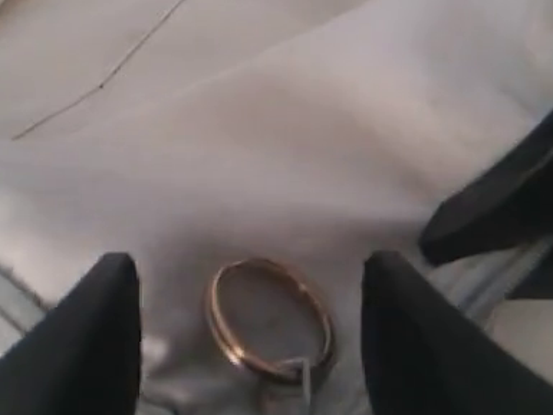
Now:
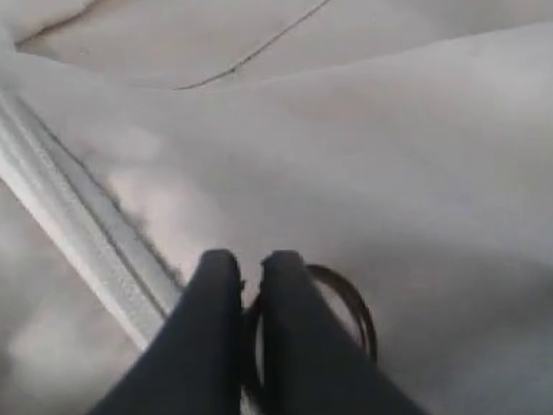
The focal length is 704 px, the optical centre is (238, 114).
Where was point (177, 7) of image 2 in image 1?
[39, 40]
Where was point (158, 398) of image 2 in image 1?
on the gripper
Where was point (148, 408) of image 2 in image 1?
on the gripper
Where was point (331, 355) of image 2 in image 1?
on the gripper
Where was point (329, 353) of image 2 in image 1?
on the gripper
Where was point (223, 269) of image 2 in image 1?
on the gripper
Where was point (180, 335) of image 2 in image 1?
on the gripper
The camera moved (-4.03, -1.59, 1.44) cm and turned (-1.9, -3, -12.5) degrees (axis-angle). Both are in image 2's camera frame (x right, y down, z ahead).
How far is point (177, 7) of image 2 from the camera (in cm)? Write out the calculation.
Match in image 1: (39, 40)
Lens distortion: small
Corrected for the turn = (39, 40) rotated by (1.9, 3, 12.5) degrees = (100, -20)
Shift in x = 100 − 177 = -77 px
Pixels from centre = 100 − 238 = -138 px
Depth = (focal length × move right − pixels from centre × move ahead) / shift = (704 × (-4.03) − (-138) × 1.44) / (-77) = (-2837.12 − (-198.72)) / (-77) = -2638.4 / (-77) = 34.3 cm
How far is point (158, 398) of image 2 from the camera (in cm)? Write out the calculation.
Match in image 1: it moves with the camera, so can't triangulate
Depth by eye ≈ 7.4 cm
